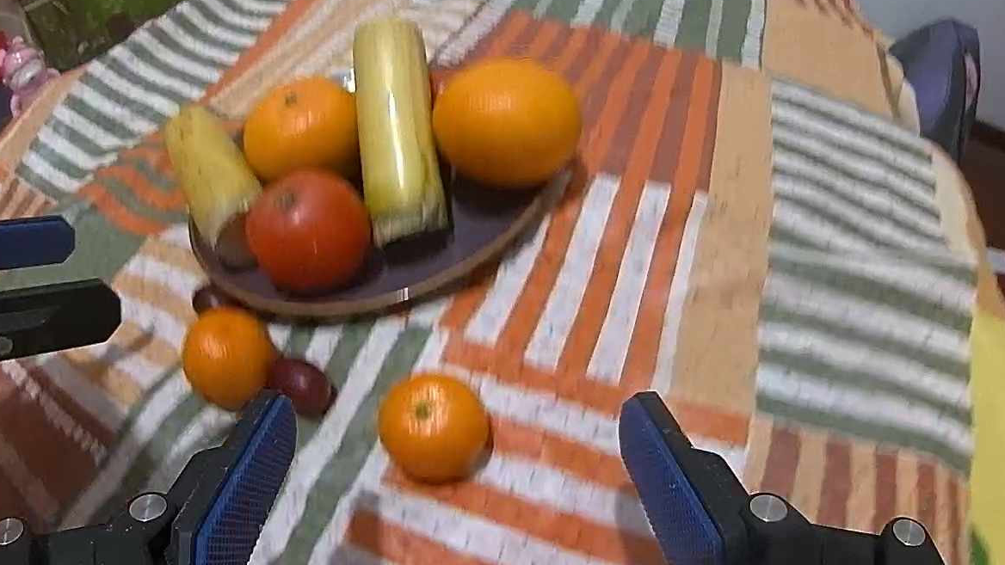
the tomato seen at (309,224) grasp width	1.9 inches
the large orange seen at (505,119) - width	2.5 inches
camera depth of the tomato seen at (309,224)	7.7 inches
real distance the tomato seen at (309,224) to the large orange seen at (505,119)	3.4 inches
